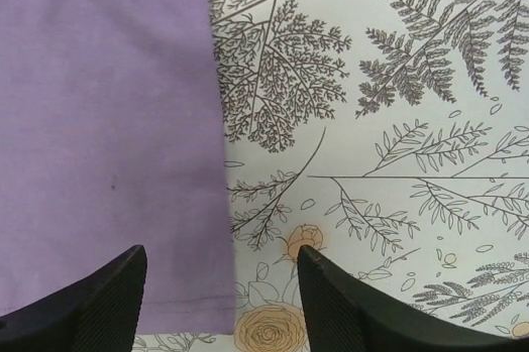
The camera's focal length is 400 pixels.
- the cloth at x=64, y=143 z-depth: 0.165 m.
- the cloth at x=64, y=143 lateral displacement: Left by 0.066 m.
